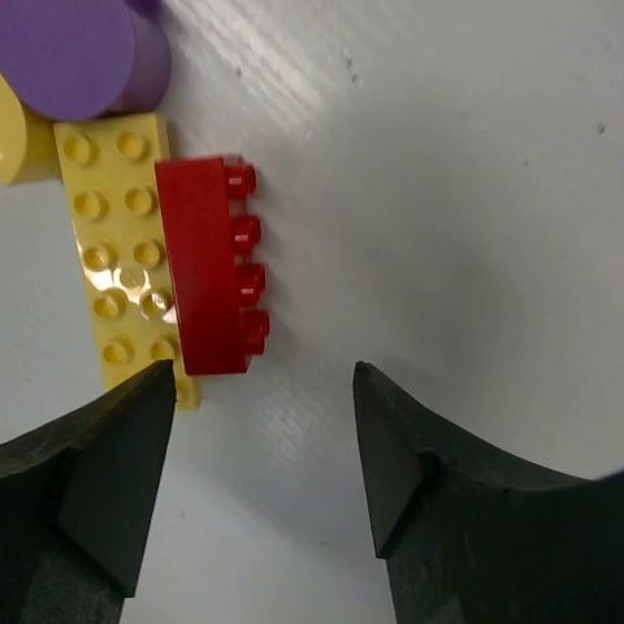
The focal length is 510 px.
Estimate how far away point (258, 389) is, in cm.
18.8
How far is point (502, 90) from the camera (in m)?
0.151
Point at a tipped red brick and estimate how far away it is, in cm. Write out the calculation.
Position in the image: (206, 265)
Edge pixels: (204, 159), (226, 374)
Size in the image = √((226 − 204)² + (374 − 159)²) = 216 px
True size ≈ 6.2 cm
Depth = focal length × true size / size in the image = 510 × 6.2 / 216 = 14.6 cm
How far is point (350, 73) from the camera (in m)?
0.153
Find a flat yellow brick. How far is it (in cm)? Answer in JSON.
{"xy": [120, 260], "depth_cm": 15.8}
